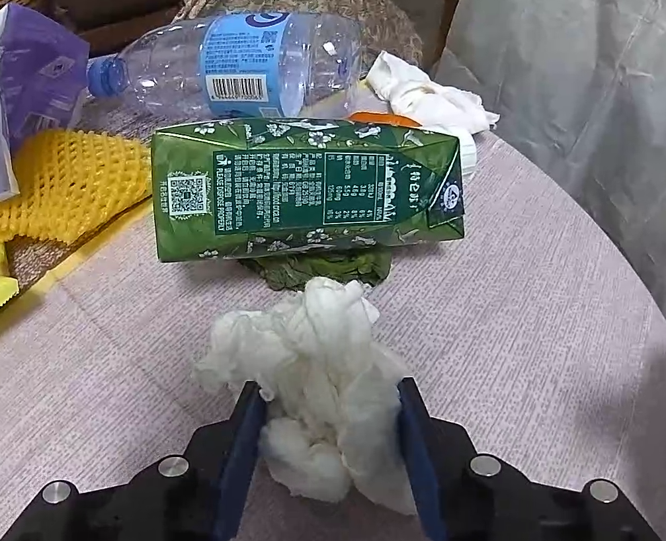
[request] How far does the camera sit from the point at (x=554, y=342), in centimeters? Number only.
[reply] 15.9
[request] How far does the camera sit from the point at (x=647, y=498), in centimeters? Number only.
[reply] 11.1
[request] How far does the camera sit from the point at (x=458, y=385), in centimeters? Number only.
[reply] 14.4
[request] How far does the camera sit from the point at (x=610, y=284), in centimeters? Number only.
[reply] 18.6
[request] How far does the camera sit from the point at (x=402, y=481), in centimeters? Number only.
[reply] 10.1
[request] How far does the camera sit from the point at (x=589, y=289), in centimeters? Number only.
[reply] 18.2
